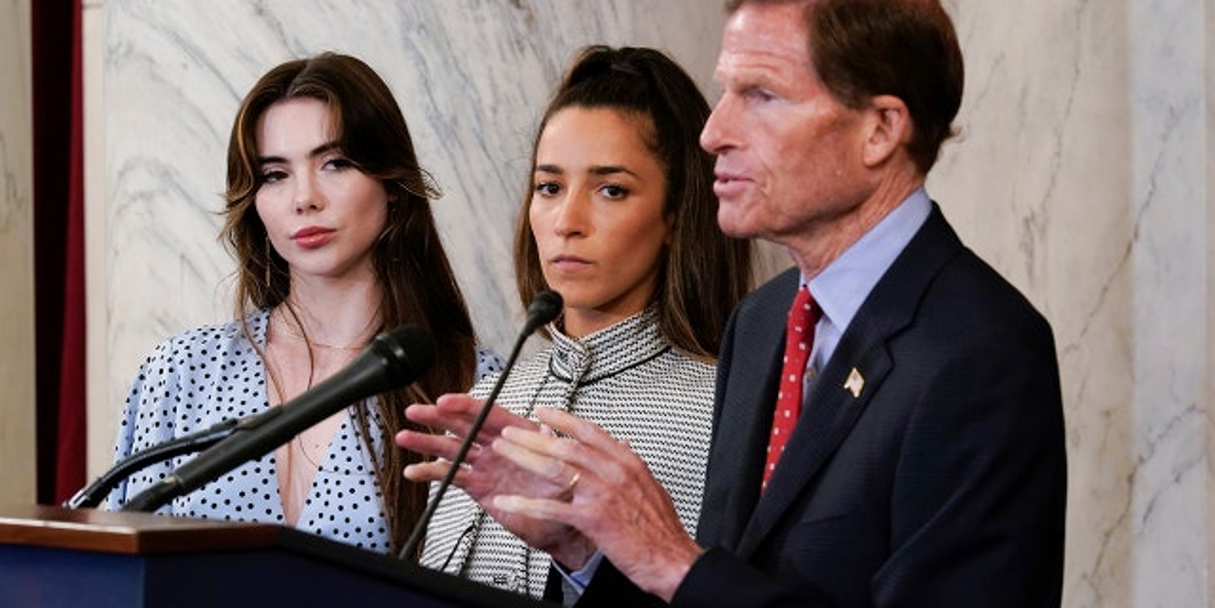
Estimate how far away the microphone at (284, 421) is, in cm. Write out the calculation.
Edges: (125, 502), (434, 346)
Real span across the line of sight ≈ 37.5 cm
Span in the image = √((434 − 125)² + (502 − 346)²) = 346 px
Focal length ≈ 3310 px
Distance from the camera = focal length × real span ÷ span in the image = 3310 × 37.5 ÷ 346 = 358.7 cm
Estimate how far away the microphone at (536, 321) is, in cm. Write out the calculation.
Edges: (558, 292), (398, 558)
Real span across the line of sight ≈ 36.5 cm
Span in the image = √((558 − 398)² + (558 − 292)²) = 310 px
Distance from the camera = focal length × real span ÷ span in the image = 3310 × 36.5 ÷ 310 = 389.7 cm
